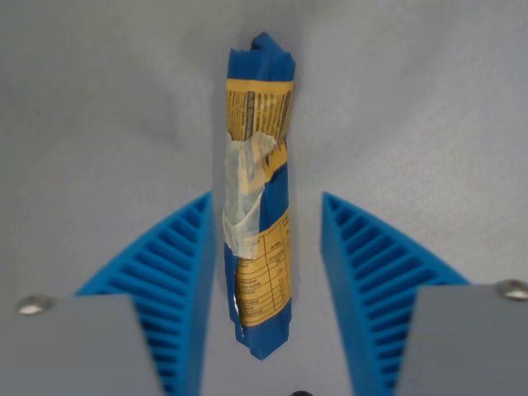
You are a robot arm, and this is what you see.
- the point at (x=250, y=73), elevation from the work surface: 0.034 m.
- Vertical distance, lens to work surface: 0.241 m.
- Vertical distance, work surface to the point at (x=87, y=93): 0.000 m.
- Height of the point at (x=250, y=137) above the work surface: 0.037 m.
